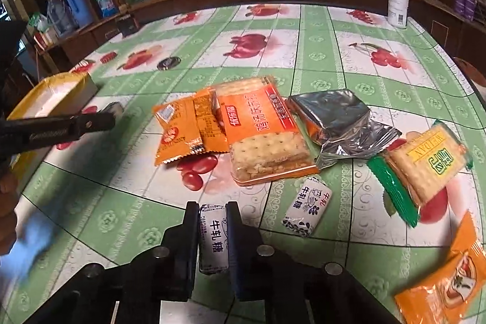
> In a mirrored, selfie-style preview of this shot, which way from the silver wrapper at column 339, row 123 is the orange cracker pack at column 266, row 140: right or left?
right
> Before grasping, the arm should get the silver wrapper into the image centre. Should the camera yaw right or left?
right
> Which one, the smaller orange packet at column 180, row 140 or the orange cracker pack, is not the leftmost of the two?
the orange cracker pack
